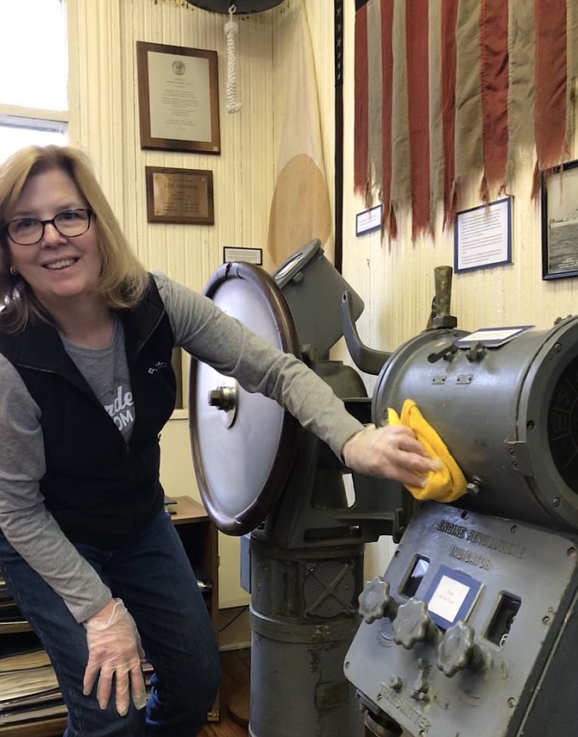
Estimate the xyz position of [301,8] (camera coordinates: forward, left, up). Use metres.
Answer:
(2.70, -0.05, 1.39)

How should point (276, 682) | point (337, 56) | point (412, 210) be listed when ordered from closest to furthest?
point (276, 682)
point (412, 210)
point (337, 56)

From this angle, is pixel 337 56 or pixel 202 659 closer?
pixel 202 659

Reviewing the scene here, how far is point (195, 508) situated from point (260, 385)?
1.24 m

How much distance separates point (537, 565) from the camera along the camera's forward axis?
944 mm

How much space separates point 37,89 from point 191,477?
1670 millimetres

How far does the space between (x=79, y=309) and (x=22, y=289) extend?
113mm

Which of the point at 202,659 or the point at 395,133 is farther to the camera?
the point at 395,133

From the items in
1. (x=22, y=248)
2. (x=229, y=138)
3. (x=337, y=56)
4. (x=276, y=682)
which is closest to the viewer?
(x=22, y=248)

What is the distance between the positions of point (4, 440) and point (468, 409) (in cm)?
79

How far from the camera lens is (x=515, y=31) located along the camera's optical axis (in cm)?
151

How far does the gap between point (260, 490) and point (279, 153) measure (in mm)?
1784

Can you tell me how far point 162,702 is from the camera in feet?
4.94

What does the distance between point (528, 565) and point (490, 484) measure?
12cm

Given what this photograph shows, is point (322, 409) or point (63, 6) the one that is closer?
point (322, 409)

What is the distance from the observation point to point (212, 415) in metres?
1.87

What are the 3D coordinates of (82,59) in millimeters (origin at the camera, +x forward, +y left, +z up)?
(2703, 798, 1197)

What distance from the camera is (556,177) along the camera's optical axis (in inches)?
57.1

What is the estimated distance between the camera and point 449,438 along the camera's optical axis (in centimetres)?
108

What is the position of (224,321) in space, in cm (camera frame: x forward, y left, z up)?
(144, 13, 10)

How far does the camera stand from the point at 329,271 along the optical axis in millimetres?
1828

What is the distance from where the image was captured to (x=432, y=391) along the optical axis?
45.1 inches

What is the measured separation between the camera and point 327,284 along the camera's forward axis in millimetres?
1813
